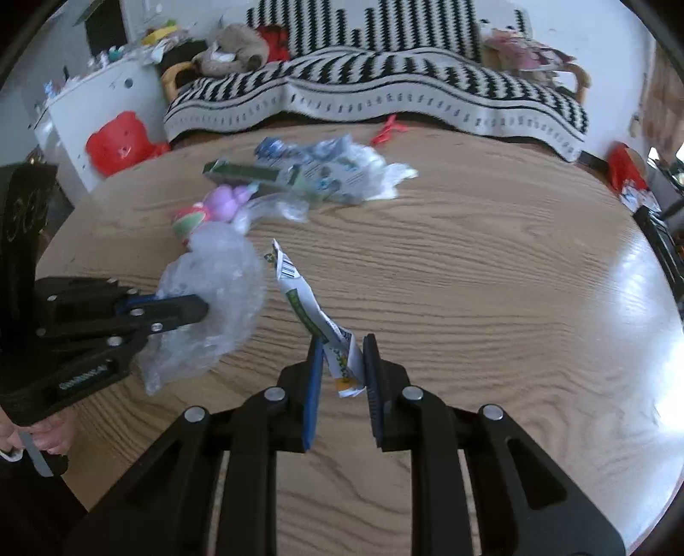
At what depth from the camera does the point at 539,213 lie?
0.205 meters

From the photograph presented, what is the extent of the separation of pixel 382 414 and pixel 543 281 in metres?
0.174

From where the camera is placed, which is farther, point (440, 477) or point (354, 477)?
point (354, 477)

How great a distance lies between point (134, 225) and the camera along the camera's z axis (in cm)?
25.7

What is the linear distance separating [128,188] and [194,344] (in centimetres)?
41.9

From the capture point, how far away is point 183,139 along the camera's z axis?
2.725 ft

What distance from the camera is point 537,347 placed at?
13.3 centimetres

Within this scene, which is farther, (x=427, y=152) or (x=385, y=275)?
(x=427, y=152)

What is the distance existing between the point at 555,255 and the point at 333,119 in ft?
2.483

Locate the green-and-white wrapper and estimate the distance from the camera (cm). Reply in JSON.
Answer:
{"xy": [312, 312], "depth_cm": 11.6}

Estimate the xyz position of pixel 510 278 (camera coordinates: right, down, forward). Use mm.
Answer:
(124, -1, 165)

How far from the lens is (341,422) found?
124 millimetres

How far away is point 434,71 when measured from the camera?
557mm

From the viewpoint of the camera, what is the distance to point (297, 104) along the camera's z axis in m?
0.677

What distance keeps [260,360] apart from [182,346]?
51mm

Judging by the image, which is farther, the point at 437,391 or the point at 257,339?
the point at 257,339

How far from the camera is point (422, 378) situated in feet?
0.439

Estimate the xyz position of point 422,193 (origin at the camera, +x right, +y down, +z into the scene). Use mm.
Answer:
(74, -81, 227)
